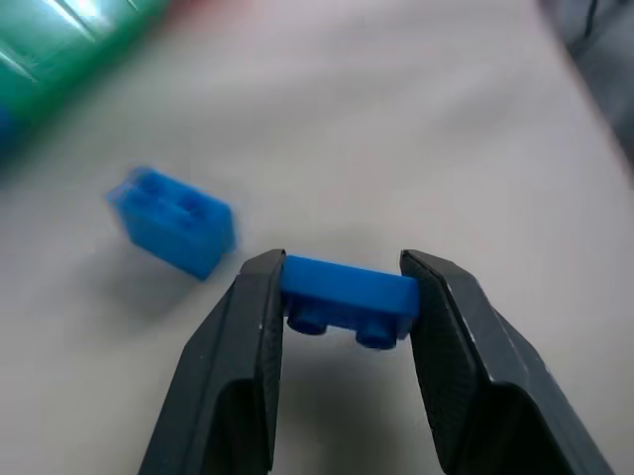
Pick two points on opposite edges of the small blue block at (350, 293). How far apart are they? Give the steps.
Real span ≈ 1.5 cm
Edge pixels: (344, 328), (355, 267)
Span in pixels = √((355 − 344)² + (328 − 267)²) = 62 px
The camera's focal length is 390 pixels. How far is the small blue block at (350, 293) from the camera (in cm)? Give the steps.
Distance from the camera = focal length × real span / span in pixels = 390 × 1.5 / 62 = 9.4 cm
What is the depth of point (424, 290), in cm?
8.4
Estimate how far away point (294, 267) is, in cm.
9.0
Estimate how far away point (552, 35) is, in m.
0.239
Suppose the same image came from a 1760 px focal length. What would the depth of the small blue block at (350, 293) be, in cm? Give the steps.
Distance from the camera = focal length × real span / span in pixels = 1760 × 1.5 / 62 = 42.6 cm
